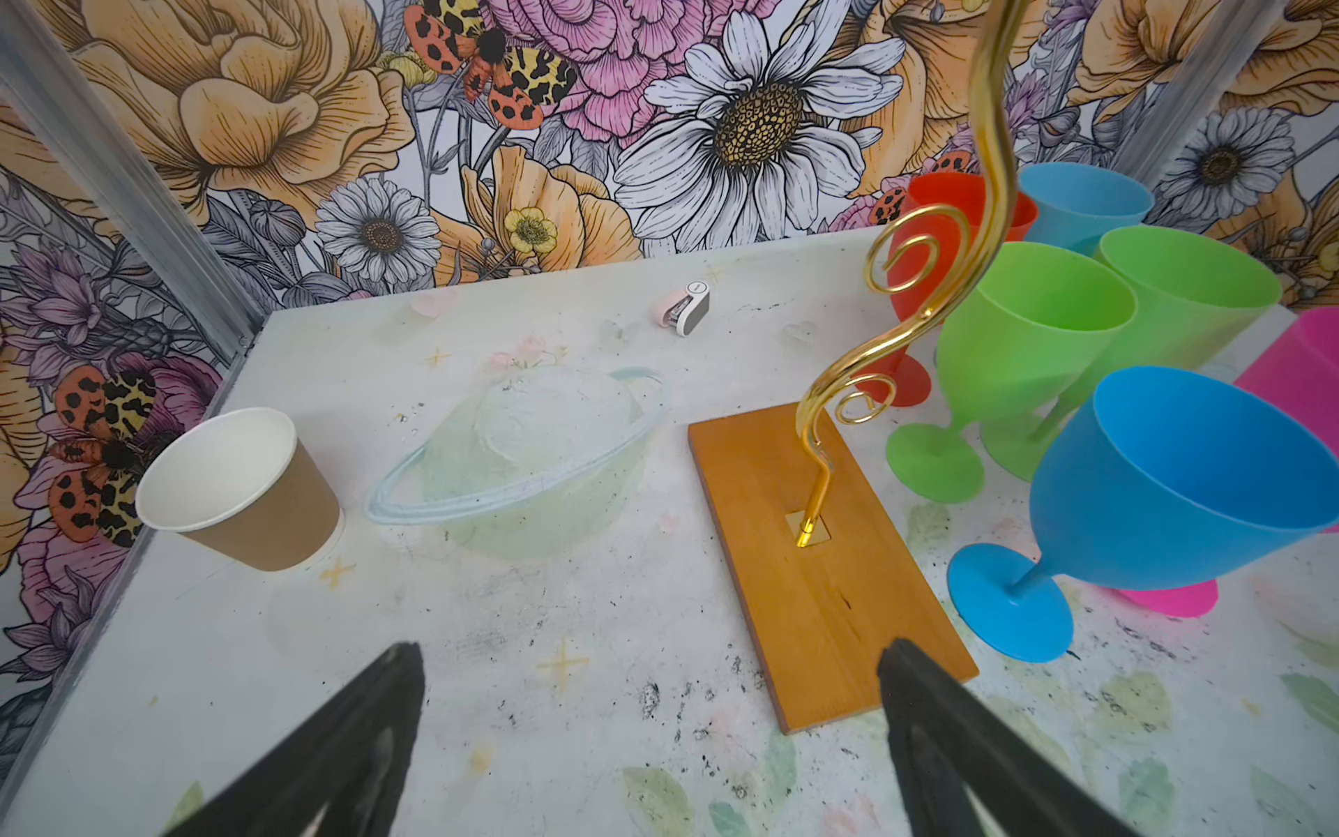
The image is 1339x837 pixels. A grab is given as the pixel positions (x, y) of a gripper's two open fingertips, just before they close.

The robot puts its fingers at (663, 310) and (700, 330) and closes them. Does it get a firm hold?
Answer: Yes

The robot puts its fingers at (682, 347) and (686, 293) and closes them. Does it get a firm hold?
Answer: Yes

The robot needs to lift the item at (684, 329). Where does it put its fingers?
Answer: [[644, 316], [705, 340]]

